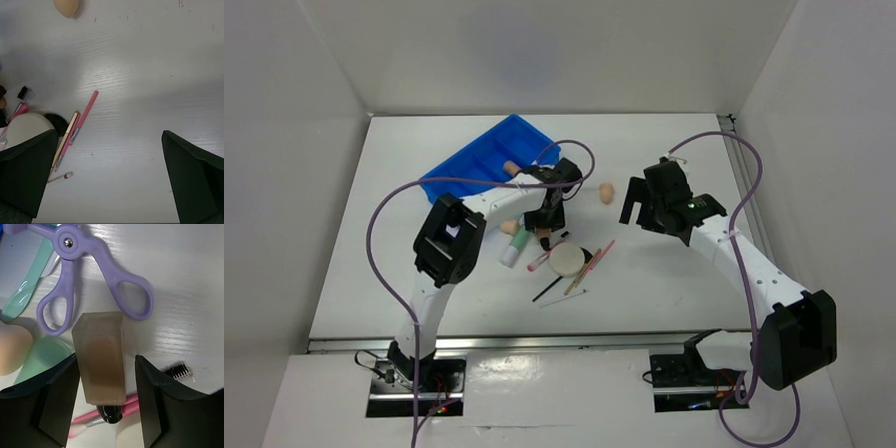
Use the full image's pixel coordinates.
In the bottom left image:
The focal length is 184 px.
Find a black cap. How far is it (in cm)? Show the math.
Location: (110, 414)
Edges: (100, 414), (122, 414)
Size in the image = 122 - 100 = 22 px
Real size ~ 2.0 cm
Depth = focal length * real size / size in the image = 184 * 2.0 / 22 = 16.7 cm
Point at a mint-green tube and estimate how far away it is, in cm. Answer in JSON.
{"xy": [24, 299], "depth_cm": 13.6}
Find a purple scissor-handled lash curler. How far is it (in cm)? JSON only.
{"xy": [109, 269], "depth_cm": 12.0}
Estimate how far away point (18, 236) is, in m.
0.117
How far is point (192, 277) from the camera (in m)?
0.121
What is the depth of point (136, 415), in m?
0.166
